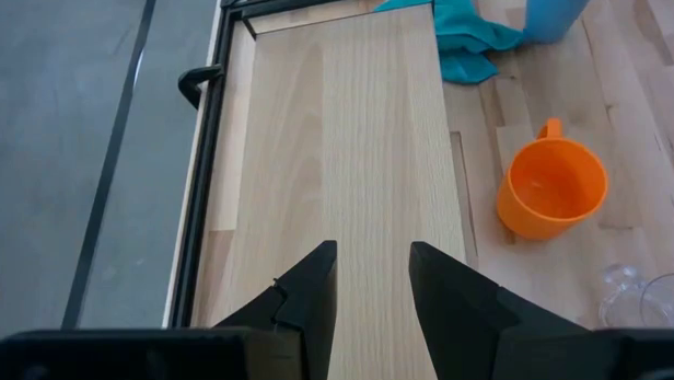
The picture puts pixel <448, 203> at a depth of 0.29 m.
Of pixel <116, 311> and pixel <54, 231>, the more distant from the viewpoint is pixel <54, 231>.
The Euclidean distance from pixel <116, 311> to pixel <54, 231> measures 0.58 m.
